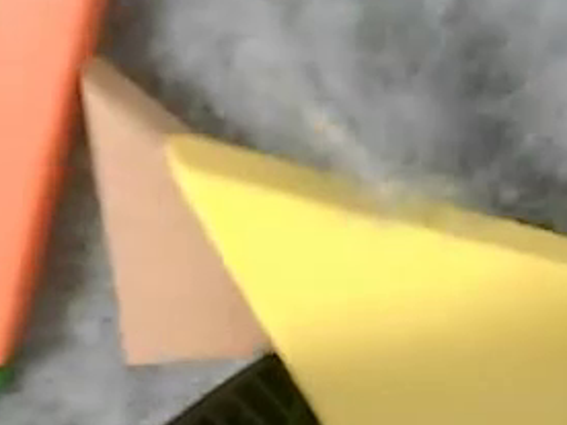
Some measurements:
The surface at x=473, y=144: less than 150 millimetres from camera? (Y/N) Y
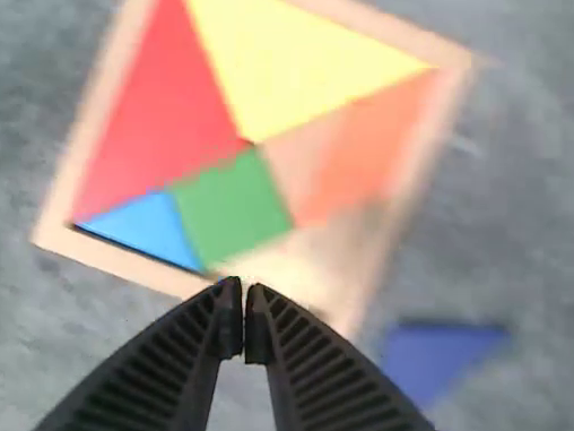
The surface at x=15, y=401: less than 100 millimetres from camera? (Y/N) N
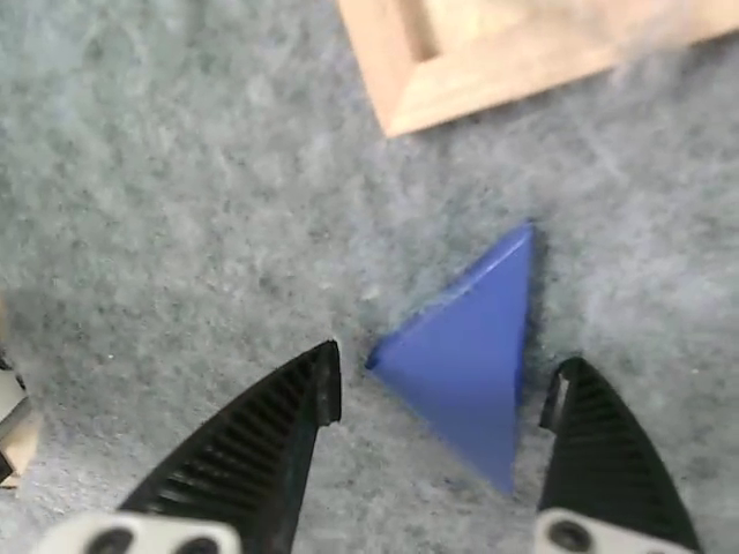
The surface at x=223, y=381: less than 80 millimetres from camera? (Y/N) N
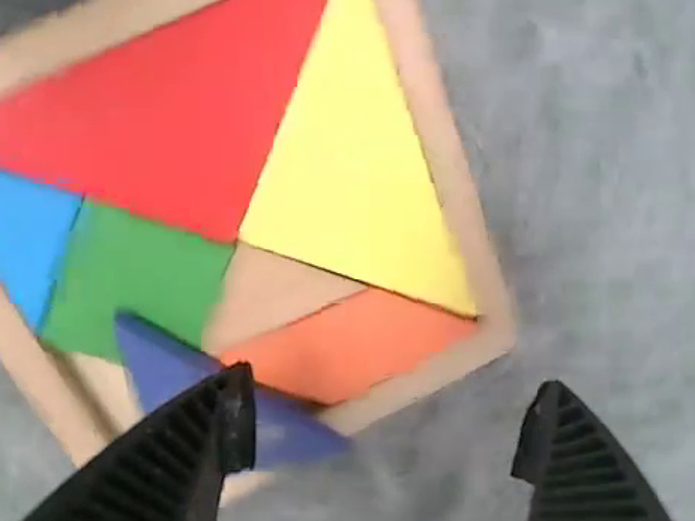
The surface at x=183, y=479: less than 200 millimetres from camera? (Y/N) Y
